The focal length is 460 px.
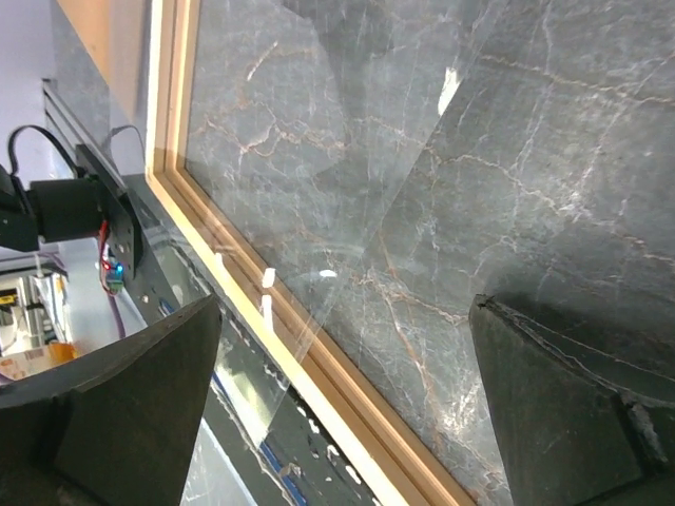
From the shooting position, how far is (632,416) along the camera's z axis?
6.4 centimetres

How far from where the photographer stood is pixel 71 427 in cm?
7.1

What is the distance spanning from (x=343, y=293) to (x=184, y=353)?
0.340ft

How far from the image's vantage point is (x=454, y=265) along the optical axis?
160mm

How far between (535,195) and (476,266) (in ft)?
0.103

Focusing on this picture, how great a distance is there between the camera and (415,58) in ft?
0.517

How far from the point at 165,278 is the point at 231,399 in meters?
0.128

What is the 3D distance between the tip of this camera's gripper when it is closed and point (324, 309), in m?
0.075

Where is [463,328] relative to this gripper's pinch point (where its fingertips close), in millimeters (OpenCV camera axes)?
(43, 10, 12)

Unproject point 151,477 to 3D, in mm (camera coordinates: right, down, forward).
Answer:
(-40, 48, 98)

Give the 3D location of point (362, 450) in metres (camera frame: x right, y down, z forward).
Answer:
(0.010, 0.081, 0.186)

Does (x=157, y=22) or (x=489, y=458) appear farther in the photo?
(x=157, y=22)

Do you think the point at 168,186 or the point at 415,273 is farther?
the point at 168,186

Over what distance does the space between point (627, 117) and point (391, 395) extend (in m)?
0.138

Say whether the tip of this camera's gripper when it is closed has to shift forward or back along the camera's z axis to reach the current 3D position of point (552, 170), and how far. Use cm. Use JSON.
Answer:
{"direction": "back", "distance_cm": 2.2}

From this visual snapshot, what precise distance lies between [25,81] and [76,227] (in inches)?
13.67

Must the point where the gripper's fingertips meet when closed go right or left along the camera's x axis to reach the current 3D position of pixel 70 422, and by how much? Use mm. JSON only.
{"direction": "left", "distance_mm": 43}

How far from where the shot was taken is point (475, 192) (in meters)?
0.148

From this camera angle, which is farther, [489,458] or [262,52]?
[262,52]

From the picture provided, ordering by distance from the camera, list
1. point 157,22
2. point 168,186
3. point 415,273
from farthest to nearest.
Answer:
1. point 168,186
2. point 157,22
3. point 415,273

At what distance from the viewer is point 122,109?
40.1 centimetres

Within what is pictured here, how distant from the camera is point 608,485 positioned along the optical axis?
0.070 metres

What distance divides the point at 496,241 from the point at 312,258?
0.101 metres

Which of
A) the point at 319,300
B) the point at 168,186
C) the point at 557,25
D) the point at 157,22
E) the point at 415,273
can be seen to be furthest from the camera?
the point at 168,186

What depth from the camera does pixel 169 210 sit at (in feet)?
1.010

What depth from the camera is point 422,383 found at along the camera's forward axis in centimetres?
18.1

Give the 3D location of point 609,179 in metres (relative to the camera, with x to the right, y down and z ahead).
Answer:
(0.071, -0.019, 0.117)
